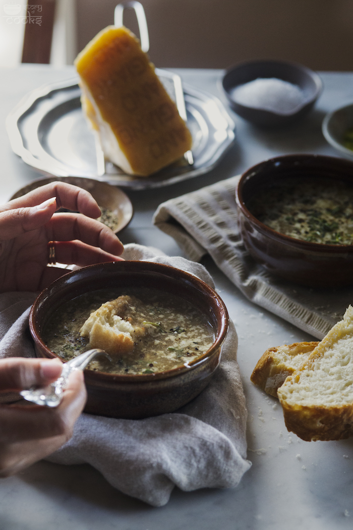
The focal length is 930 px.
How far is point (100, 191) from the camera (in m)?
0.989
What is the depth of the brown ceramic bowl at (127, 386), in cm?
76.4
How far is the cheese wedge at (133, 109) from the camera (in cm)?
105.7
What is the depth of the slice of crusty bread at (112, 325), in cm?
76.0
